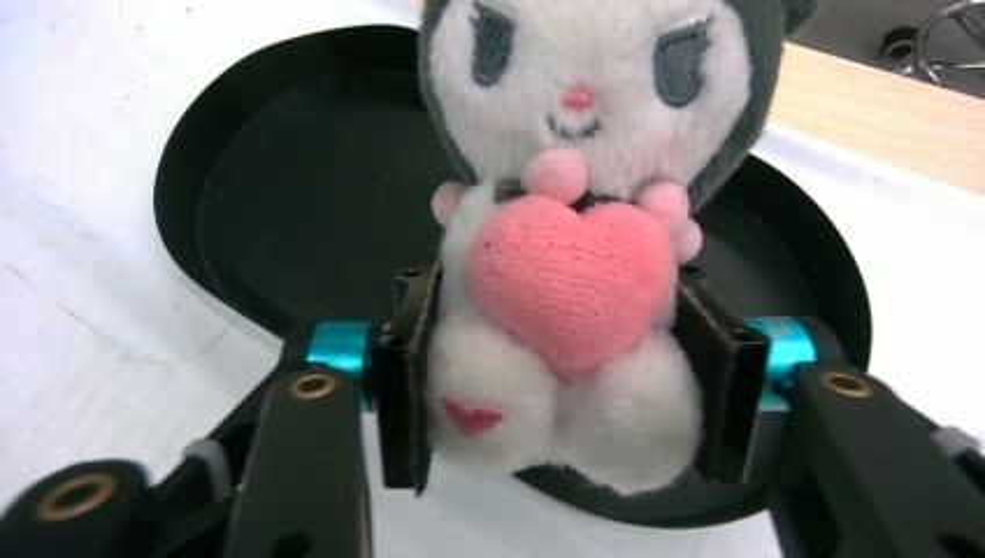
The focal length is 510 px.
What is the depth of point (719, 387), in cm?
7.2
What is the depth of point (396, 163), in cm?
25.0
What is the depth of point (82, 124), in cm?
28.1
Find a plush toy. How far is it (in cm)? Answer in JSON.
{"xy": [595, 98], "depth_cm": 6.3}
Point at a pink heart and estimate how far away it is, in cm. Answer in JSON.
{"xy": [570, 270], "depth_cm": 5.7}
